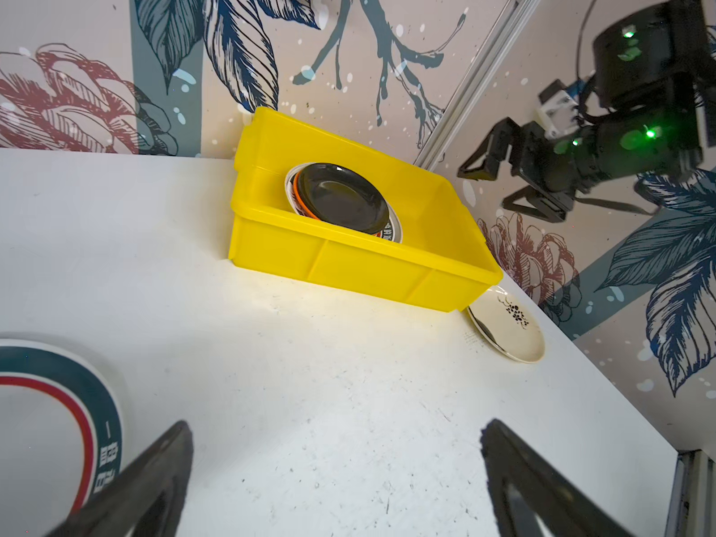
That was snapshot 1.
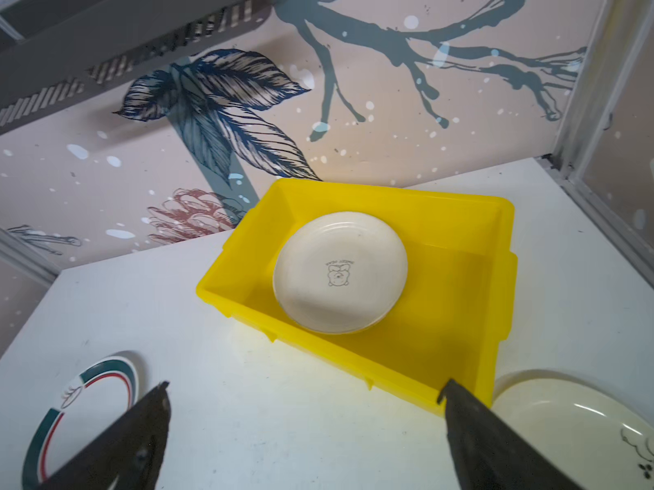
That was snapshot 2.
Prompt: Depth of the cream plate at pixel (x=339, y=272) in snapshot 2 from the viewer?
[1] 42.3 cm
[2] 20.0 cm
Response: [1] 42.3 cm

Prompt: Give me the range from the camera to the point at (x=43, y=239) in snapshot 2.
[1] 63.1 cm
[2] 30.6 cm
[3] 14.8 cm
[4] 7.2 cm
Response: [1] 63.1 cm

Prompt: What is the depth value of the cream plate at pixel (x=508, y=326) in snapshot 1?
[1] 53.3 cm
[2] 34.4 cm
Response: [1] 53.3 cm

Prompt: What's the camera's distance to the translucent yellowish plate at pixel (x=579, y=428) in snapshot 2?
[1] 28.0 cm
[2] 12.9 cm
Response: [1] 28.0 cm

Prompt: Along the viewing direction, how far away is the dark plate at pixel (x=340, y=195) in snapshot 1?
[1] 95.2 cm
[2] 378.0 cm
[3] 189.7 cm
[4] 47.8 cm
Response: [4] 47.8 cm

